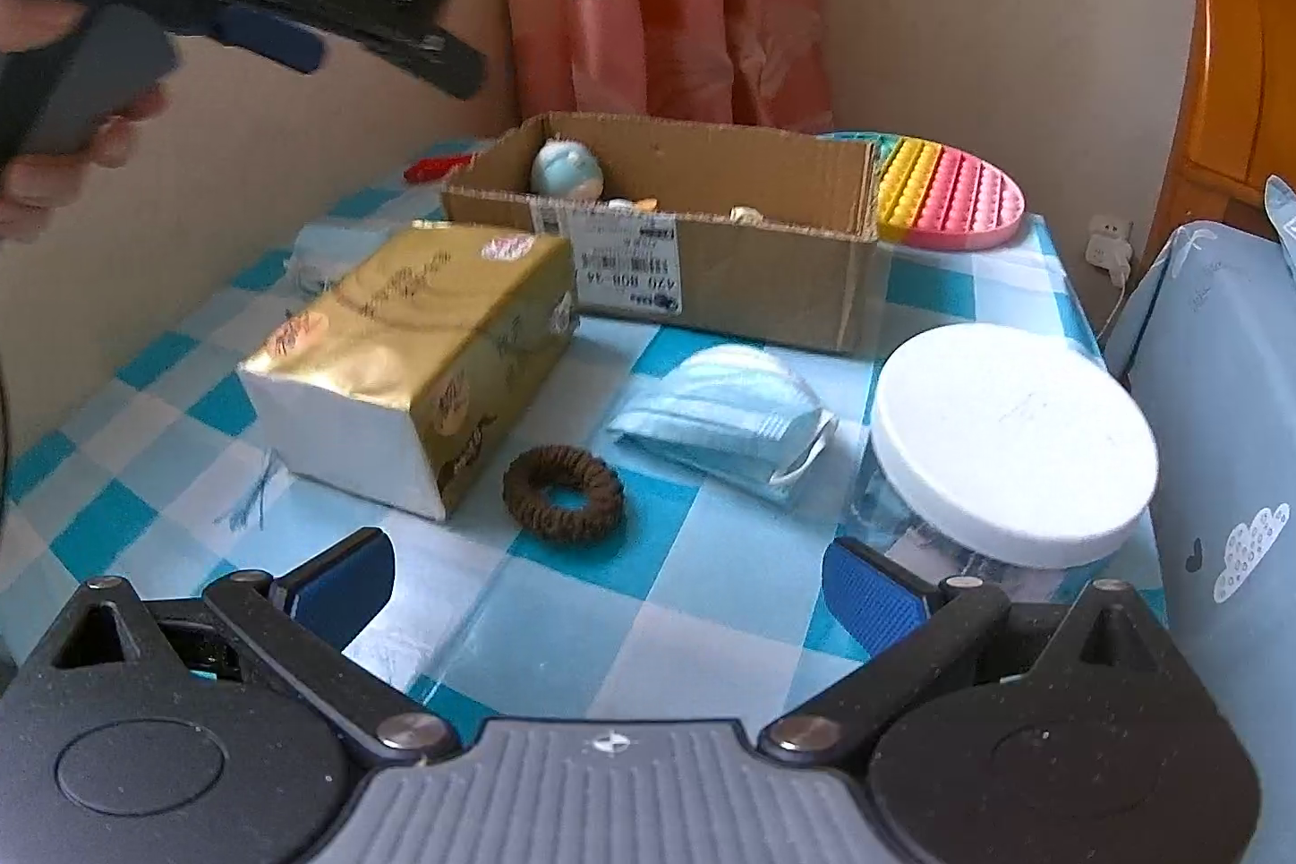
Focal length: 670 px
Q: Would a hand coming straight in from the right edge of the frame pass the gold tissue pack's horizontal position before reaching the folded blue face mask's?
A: no
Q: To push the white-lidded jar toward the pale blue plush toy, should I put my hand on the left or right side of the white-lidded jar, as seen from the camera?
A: right
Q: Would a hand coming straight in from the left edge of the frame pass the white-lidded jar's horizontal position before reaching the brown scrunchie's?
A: no
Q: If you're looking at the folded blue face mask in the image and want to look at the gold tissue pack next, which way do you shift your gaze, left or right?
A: left
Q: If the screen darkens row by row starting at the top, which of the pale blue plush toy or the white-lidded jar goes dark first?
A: the pale blue plush toy
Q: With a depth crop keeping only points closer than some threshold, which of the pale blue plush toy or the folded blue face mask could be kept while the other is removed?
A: the folded blue face mask
